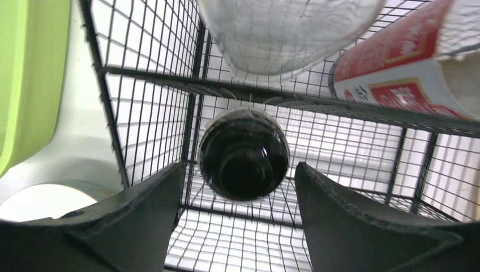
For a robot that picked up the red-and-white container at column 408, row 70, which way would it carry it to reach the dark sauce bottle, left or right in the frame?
left

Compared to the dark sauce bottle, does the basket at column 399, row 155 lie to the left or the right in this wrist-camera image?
right

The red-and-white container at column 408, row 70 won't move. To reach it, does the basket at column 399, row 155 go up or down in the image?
up

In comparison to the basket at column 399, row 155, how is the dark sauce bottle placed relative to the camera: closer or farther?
closer

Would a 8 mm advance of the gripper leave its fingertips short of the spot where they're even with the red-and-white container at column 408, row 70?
yes

